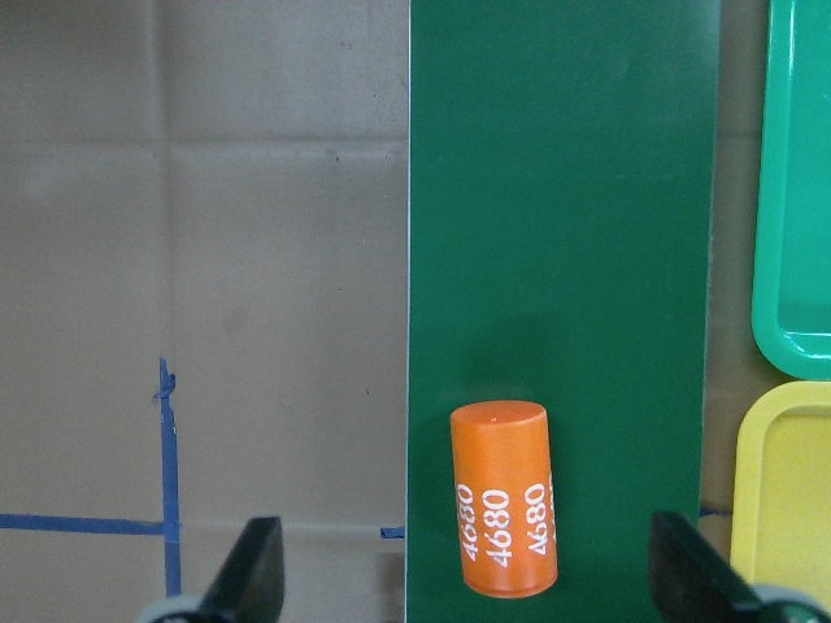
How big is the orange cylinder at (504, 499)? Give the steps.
True size ≈ 8.8 cm
Edges: (497, 402), (512, 597)
Apparent size = sqrt((512 - 497)^2 + (597 - 402)^2) = 196 px
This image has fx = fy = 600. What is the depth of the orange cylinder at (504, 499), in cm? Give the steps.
Distance = focal length * true size / apparent size = 600 * 8.8 / 196 = 26.9 cm
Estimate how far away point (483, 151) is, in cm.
29.3
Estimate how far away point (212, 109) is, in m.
0.374
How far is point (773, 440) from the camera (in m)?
0.367
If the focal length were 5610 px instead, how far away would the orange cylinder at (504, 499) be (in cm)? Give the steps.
Distance = focal length * true size / apparent size = 5610 * 8.8 / 196 = 251.9 cm
